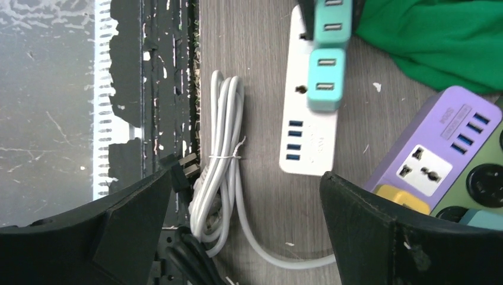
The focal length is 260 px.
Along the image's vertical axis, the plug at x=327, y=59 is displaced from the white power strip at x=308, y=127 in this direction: up.
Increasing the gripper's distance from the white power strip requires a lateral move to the left.
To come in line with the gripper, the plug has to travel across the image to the left.
